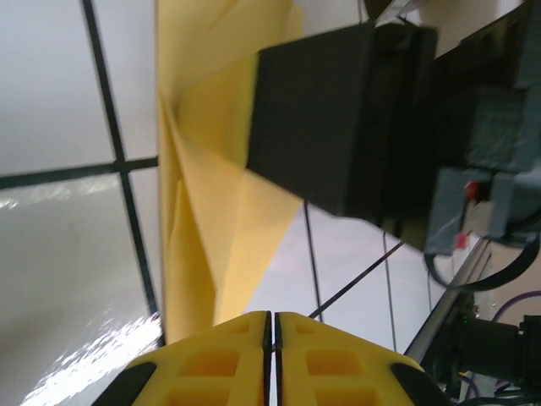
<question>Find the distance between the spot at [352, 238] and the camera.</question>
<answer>23.3 centimetres.</answer>
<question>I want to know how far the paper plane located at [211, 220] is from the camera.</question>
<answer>14.2 centimetres.</answer>
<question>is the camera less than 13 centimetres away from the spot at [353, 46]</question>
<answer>Yep.</answer>
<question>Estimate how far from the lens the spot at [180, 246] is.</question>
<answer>13.0 centimetres.</answer>
